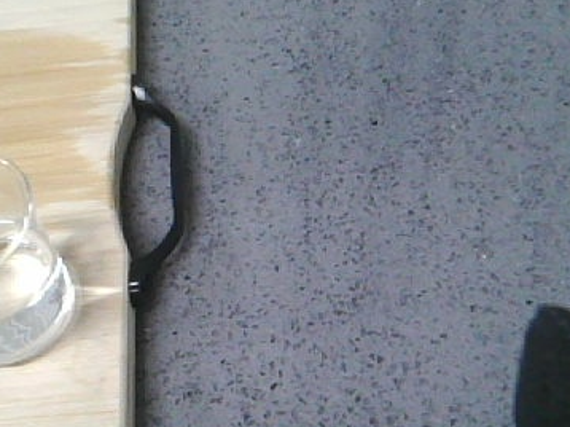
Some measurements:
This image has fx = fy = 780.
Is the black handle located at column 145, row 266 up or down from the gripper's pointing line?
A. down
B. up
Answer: A
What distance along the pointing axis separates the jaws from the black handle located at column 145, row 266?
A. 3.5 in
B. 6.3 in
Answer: B
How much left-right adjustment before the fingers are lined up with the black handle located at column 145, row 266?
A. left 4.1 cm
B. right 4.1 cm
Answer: A
